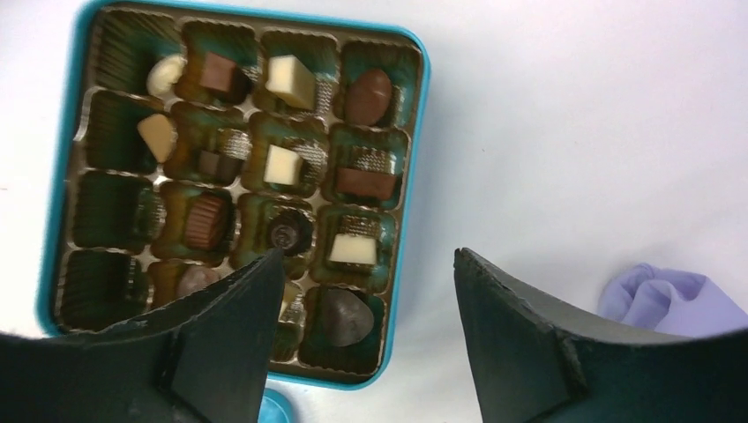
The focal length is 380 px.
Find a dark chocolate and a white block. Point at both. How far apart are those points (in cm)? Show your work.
Dark chocolate: pixel (356, 182), depth ≈ 21.4 cm
White block: pixel (292, 83), depth ≈ 20.7 cm
Gap across the image ≈ 6.4 cm
Depth gap = 21.4 - 20.7 = 0.7 cm
Straight-line distance = √(gap across the image² + depth gap²) = √(6.4² + 0.7²) = 6.4 cm
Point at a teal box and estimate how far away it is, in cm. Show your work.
Location: (120, 256)
Opposite edges: (55, 164), (408, 213)
Size in pixels = √((408 - 55)² + (213 - 164)²) = 356 px
Real size ≈ 18.1 cm
Distance = focal length · real size / size in pixels = 380 · 18.1 / 356 = 19.3 cm
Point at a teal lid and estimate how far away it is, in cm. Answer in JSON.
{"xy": [276, 403], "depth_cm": 24.3}
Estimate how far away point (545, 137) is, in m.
0.241
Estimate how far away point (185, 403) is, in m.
0.068
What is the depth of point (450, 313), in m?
0.243
